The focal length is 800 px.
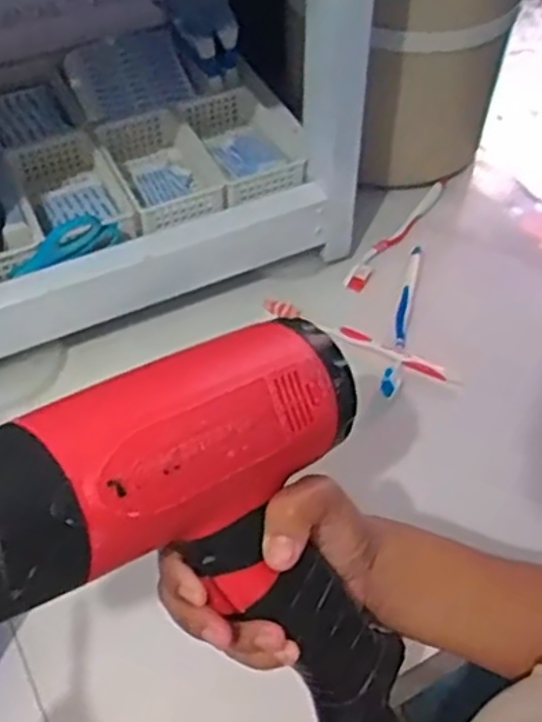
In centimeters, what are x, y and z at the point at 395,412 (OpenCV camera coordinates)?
(10.2, 4.2, 65.7)

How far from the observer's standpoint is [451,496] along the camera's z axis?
617 mm

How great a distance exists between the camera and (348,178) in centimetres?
66.4

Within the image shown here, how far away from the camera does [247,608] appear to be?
0.347 m

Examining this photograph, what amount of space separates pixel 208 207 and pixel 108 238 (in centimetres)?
9.0

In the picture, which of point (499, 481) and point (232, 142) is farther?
point (232, 142)

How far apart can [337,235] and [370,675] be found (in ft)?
1.388

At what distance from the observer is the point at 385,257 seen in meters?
0.761

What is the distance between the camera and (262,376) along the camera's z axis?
1.131 ft

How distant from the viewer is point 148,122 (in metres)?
0.730

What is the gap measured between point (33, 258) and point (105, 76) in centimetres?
22.2

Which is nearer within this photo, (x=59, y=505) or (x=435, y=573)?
(x=59, y=505)

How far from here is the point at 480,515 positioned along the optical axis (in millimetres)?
609

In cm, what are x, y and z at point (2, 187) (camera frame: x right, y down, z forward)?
(-21.3, -13.8, 65.4)

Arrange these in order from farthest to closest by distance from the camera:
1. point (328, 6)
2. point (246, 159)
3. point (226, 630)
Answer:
point (246, 159), point (328, 6), point (226, 630)

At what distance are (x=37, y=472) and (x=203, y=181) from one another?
483mm

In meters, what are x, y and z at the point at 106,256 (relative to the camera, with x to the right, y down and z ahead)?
(-0.125, -0.080, 0.626)

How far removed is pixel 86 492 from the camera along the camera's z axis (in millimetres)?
284

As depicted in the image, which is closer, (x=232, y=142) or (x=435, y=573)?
(x=435, y=573)

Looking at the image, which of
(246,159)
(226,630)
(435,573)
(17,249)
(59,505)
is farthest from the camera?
(246,159)

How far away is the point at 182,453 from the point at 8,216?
391mm

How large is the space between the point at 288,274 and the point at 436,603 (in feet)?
1.259

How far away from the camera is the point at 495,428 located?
0.669m
